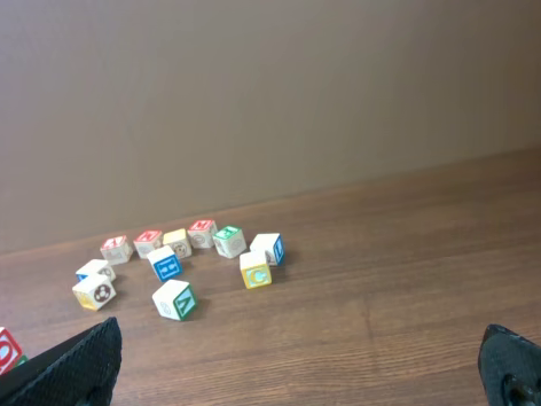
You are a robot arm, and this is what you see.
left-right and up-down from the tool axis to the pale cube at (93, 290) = Left 248 millimeters, then down 203 millimeters.
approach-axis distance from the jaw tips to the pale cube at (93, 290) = 283 millimeters.
